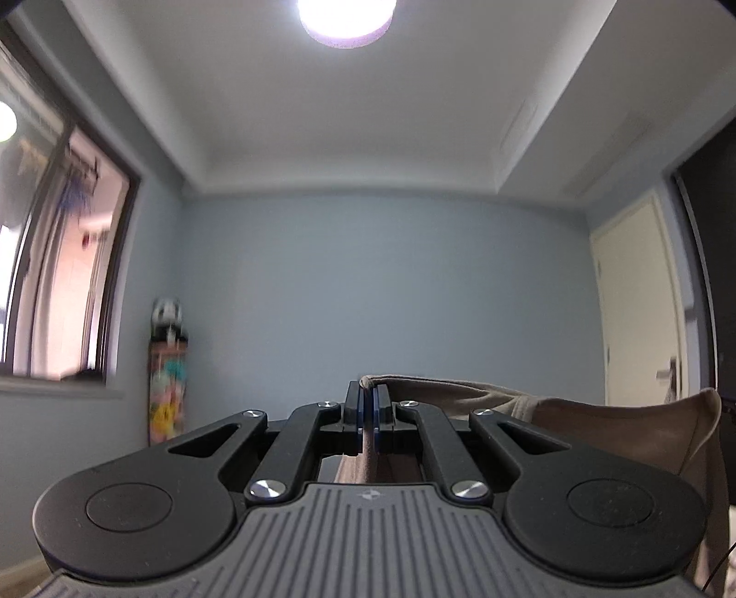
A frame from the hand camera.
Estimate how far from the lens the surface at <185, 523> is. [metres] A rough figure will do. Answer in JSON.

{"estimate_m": 0.05}

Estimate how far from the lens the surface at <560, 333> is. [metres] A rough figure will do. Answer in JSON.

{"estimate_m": 2.22}

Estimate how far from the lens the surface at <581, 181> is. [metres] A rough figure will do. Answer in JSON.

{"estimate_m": 2.15}

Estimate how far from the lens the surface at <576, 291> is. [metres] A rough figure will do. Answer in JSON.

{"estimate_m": 2.32}

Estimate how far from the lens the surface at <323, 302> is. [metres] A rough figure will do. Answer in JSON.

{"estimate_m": 2.23}

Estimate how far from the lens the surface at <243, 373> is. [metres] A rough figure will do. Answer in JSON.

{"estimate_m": 2.08}

